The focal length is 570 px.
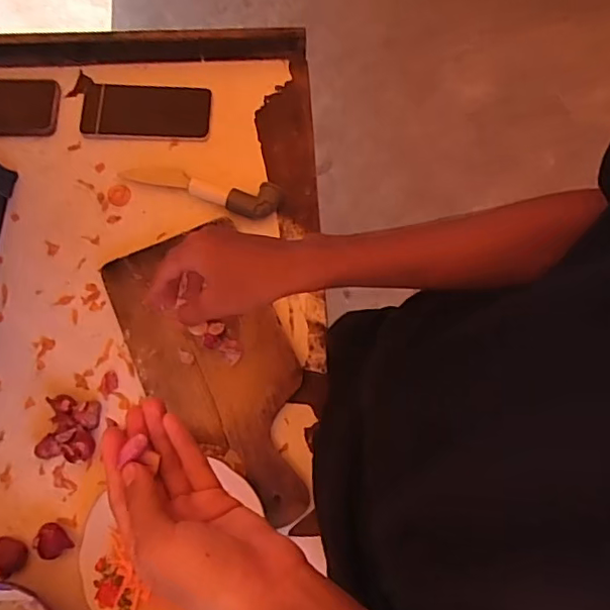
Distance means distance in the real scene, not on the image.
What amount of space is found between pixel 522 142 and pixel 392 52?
457 mm

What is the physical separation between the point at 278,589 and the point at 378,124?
1484mm

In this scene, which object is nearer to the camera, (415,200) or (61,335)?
(61,335)

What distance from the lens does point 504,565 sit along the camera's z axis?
49.6 cm

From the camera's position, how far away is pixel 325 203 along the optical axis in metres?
1.507

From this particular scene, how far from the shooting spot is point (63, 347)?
653mm

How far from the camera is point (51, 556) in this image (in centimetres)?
56.9

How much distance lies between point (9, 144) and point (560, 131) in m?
1.405

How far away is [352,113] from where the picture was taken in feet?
5.239

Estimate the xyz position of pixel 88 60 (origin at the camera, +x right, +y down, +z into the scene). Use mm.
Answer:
(-286, -323, 753)

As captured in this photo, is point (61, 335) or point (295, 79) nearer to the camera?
point (61, 335)

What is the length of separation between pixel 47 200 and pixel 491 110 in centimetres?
133.1

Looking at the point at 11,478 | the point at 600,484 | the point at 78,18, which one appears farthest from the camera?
the point at 78,18

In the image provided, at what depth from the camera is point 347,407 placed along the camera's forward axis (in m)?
0.544

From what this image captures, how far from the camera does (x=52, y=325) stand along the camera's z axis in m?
0.659

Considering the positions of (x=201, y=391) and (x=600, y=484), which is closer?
(x=600, y=484)

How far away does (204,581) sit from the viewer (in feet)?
0.932

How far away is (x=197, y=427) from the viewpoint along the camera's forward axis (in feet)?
2.020

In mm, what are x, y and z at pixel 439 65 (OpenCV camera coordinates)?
(403, -717, 1709)

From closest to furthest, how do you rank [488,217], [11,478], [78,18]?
[488,217] < [11,478] < [78,18]

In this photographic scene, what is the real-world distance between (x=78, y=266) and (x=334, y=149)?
3.276ft

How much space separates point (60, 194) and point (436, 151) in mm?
1146

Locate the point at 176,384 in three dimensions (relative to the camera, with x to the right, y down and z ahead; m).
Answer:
(-0.142, 0.087, 0.628)
